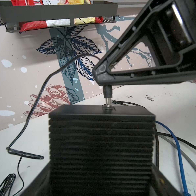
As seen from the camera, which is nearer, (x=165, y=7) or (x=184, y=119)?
(x=165, y=7)

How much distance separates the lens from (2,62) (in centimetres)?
45.1

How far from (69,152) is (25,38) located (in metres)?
0.56

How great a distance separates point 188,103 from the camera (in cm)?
42.6

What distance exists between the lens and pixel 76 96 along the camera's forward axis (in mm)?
628

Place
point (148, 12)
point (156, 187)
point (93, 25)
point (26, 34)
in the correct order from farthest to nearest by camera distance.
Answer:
point (93, 25) > point (26, 34) > point (148, 12) > point (156, 187)

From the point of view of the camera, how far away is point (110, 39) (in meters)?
0.63

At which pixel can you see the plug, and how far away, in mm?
(107, 94), 99 mm

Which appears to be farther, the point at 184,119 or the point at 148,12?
the point at 184,119

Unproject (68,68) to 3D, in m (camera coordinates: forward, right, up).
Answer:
(0.574, -0.152, 0.147)

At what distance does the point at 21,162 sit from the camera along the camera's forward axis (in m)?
0.31

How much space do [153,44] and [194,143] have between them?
11.93 inches

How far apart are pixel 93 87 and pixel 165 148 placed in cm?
46.8

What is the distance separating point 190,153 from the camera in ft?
0.84

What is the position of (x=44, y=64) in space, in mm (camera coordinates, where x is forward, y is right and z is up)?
(521, -252, 149)

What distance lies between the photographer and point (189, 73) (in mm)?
73

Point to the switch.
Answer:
[101, 144]

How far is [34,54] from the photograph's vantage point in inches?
19.44
